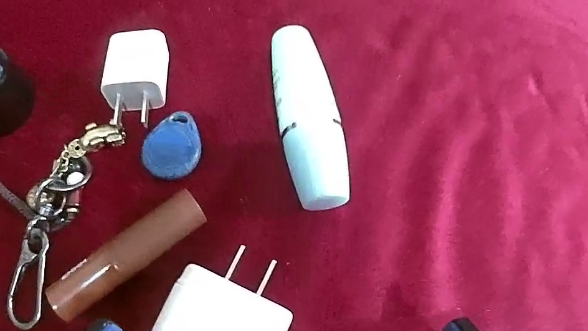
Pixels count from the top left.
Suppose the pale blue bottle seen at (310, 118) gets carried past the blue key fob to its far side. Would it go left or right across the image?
left

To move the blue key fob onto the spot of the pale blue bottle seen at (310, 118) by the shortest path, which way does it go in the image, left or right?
right

